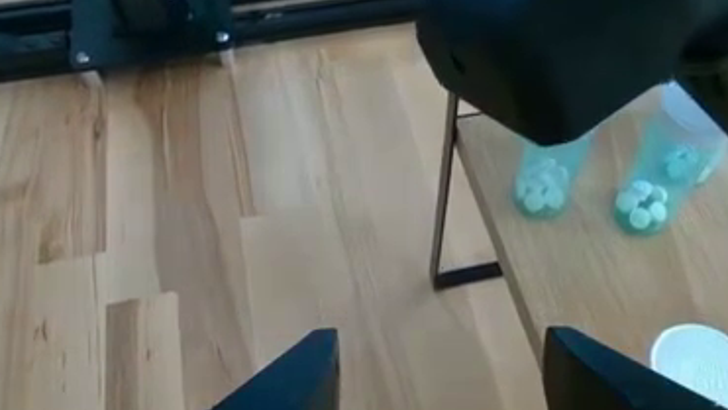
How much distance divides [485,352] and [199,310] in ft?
0.58

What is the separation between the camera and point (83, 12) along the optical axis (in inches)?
20.64

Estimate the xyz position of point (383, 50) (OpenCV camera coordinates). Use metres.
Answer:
(0.017, -0.127, 0.532)

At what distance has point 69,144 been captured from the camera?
0.48 metres

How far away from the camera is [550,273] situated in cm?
23.9

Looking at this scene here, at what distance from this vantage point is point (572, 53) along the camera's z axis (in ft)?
0.44

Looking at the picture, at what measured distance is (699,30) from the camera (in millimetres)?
150

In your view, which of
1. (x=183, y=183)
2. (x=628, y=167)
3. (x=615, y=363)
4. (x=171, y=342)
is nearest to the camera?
(x=615, y=363)

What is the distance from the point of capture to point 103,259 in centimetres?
41.8

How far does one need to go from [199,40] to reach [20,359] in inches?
10.46

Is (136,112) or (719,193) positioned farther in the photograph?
(136,112)

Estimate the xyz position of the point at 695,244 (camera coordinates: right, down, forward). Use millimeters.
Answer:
(131, 16, 244)

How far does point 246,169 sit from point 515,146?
23.7 centimetres

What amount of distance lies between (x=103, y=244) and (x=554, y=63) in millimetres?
366

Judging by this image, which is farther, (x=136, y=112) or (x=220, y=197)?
(x=136, y=112)

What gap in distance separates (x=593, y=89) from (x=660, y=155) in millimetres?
134

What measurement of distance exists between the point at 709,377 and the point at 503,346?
0.744 ft

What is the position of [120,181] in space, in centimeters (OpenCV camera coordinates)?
(-17.1, -1.6, 45.6)

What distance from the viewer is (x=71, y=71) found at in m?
0.52

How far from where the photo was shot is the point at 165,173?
459mm

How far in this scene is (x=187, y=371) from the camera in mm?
371

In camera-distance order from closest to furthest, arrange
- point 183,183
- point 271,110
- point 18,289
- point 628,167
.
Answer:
point 628,167, point 18,289, point 183,183, point 271,110

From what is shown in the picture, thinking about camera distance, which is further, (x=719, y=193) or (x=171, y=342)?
(x=171, y=342)
